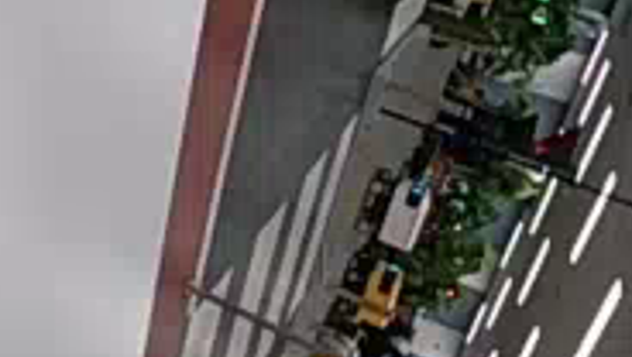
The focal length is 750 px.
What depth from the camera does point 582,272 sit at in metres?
8.04

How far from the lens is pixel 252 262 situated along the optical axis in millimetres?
4748

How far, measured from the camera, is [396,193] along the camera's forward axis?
8110 millimetres

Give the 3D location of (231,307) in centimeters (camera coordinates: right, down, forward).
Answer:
(-41.0, 61.0, 360.3)

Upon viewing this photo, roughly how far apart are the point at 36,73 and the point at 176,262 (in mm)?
3209

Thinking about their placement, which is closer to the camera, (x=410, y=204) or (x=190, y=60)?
(x=190, y=60)

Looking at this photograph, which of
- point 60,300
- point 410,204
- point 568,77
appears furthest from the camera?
point 568,77

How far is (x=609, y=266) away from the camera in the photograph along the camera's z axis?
7152 mm

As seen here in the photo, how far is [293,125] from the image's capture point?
14.728 ft

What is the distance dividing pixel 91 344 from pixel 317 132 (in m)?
4.50

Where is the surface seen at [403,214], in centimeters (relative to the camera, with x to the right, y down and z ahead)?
(90.3, 36.7, 811.8)

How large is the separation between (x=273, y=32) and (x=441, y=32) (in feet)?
17.06

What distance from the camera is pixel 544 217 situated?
34.759 ft

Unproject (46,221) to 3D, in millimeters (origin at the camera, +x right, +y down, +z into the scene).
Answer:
(-192, 31, 517)

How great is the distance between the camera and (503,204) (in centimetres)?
1044.1

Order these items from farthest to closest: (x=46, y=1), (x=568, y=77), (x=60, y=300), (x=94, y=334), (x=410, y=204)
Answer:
(x=568, y=77) → (x=410, y=204) → (x=94, y=334) → (x=60, y=300) → (x=46, y=1)

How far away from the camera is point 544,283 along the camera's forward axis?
9.41 m

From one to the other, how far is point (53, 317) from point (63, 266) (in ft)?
0.16

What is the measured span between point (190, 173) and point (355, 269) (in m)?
5.75

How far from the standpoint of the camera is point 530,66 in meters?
8.87

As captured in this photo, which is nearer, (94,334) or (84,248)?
(84,248)

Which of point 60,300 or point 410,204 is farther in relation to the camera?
point 410,204

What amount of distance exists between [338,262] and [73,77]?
25.343 feet
